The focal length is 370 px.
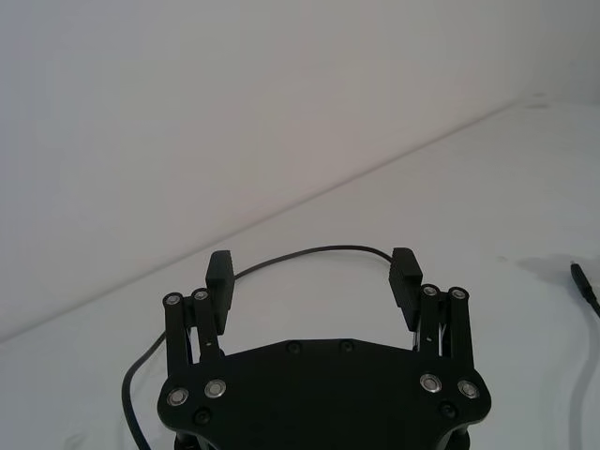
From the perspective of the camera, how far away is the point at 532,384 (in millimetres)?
239

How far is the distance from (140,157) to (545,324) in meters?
0.41

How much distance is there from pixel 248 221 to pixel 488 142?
0.39 metres

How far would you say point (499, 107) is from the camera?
70.2 centimetres

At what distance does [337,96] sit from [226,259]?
0.41 meters

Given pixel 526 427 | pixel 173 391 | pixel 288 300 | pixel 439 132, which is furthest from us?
pixel 439 132

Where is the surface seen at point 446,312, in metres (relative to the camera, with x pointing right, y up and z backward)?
(0.057, -0.033, -0.141)

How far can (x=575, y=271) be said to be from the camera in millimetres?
302

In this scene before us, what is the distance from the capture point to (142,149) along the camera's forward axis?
0.40 m

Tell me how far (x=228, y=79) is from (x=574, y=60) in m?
0.75

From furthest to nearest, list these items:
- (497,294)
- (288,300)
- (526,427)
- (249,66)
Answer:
(249,66), (288,300), (497,294), (526,427)

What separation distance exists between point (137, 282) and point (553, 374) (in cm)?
42.1

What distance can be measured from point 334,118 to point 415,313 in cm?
42.3

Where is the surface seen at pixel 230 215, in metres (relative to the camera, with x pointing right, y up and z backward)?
(-0.091, 0.015, -0.485)

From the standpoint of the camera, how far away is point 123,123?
0.38 meters

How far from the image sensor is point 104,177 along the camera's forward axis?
1.275 ft

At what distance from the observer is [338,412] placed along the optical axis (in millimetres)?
94

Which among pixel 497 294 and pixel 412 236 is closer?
pixel 497 294

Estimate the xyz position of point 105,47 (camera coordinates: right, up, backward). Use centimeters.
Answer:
(-18.6, 17.3, -35.2)

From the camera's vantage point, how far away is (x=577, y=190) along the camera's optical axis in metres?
0.41

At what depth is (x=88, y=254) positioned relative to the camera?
40.5 centimetres

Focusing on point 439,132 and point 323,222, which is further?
point 439,132

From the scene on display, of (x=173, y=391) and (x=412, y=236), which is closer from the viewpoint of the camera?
(x=173, y=391)
